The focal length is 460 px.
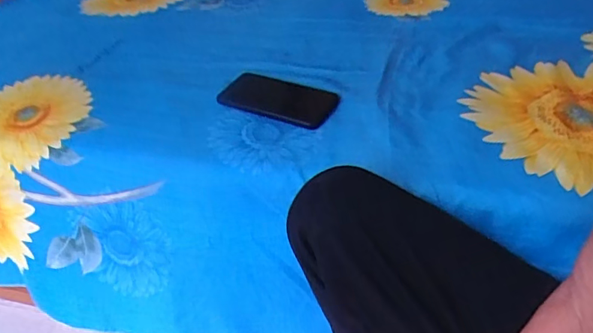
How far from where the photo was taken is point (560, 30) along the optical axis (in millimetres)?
684

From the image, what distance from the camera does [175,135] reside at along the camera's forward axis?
0.587m

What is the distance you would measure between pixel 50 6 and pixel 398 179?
2.487 feet

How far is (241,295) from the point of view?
0.596 meters

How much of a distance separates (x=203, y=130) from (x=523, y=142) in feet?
1.235

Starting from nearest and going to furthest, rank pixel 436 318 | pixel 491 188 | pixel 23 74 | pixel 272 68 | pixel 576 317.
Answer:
pixel 576 317
pixel 436 318
pixel 491 188
pixel 272 68
pixel 23 74

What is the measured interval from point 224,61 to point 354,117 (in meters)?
0.262

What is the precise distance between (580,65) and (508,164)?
230 millimetres

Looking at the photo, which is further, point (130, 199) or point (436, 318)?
point (130, 199)

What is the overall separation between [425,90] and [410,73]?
0.144 ft

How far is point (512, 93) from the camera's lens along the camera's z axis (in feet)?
1.857

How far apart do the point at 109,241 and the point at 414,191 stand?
0.401 metres

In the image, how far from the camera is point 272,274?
571 mm

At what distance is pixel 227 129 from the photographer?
58.2 cm

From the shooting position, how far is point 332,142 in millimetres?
536

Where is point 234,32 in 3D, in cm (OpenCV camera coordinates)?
(-10.9, -23.7, 81.2)

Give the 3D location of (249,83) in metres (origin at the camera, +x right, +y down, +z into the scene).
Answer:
(-0.066, -0.116, 0.642)

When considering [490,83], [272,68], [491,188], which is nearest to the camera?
[491,188]

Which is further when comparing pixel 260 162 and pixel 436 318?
pixel 260 162

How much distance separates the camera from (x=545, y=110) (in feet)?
1.754

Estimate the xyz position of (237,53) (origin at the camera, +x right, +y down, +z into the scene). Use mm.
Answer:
(-94, -180, 737)

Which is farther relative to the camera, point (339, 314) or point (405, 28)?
point (405, 28)

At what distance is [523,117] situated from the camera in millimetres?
530
